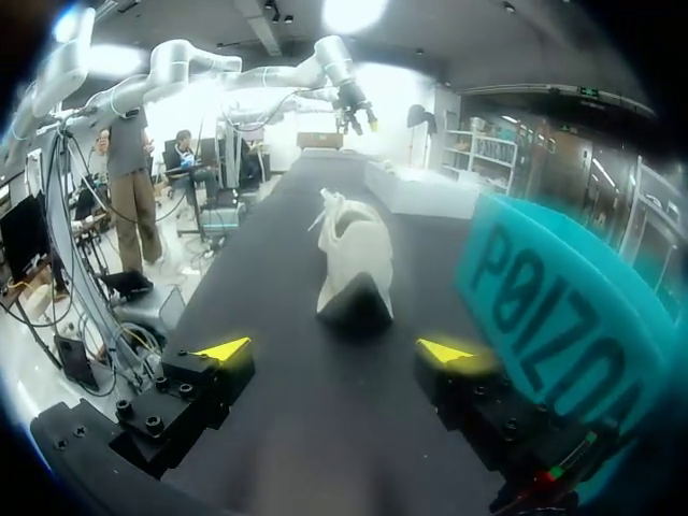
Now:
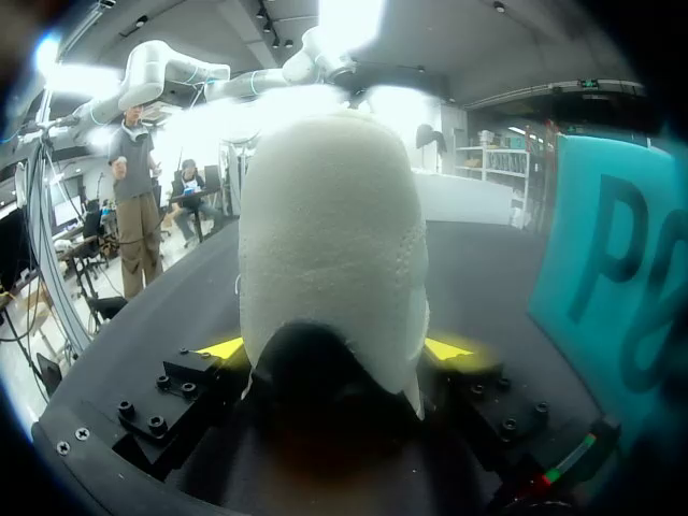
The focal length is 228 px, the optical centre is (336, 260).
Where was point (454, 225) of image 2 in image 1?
[424, 218]
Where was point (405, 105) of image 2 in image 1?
[400, 85]
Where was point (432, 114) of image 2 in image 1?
[426, 95]
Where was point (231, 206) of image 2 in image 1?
[226, 179]
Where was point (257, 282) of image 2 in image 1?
[339, 263]
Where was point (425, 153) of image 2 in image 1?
[415, 133]
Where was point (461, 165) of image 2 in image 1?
[450, 147]
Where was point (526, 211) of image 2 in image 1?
[508, 198]
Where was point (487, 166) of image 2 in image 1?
[475, 151]
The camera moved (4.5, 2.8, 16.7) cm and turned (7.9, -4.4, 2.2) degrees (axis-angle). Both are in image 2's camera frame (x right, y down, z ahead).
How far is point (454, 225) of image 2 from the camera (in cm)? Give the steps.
In image 1: (424, 218)
Lens distortion: too large to triangulate
Depth ~ 42.2 cm
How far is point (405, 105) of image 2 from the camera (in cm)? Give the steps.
In image 1: (400, 85)
Lens distortion: too large to triangulate
Depth ~ 378.6 cm
